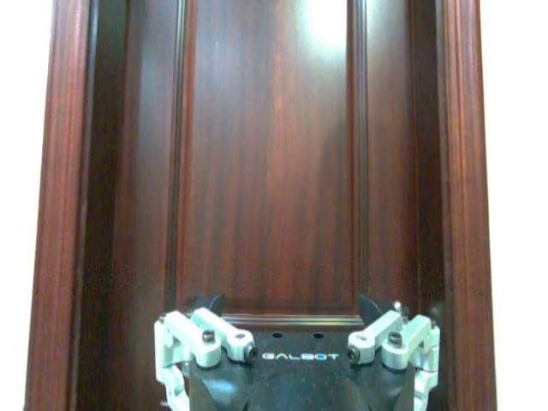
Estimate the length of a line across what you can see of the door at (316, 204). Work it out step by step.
Actual size ≈ 81.0 cm
Edge pixels: (40, 204), (485, 204)
Size in the image = 485 − 40 = 445 px
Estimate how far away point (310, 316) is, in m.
0.595
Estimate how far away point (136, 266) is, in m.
0.596
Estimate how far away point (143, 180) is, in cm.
61.4
